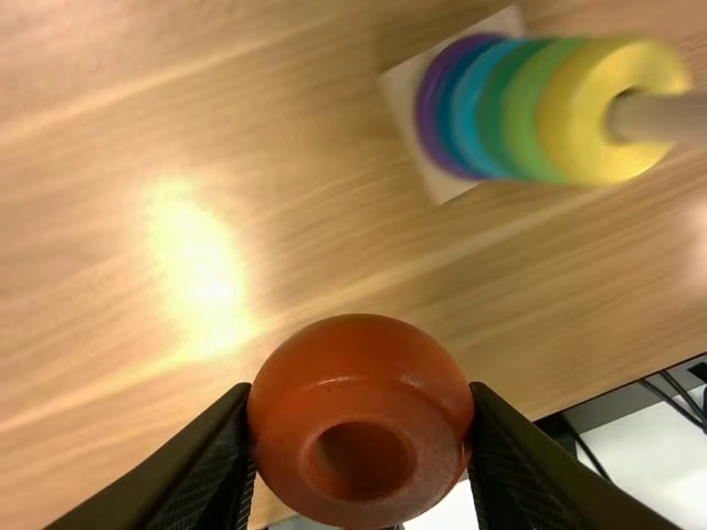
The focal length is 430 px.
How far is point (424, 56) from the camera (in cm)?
23.4
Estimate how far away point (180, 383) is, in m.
0.302
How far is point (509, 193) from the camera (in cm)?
29.5
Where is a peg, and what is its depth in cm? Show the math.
Position in the image: (663, 116)
Edge pixels: (655, 143), (658, 95)
Span in pixels = √((658 - 655)² + (143 - 95)²) = 48 px
Actual span ≈ 1.4 cm
Distance = focal length · actual span / span in pixels = 430 · 1.4 / 48 = 12.5 cm
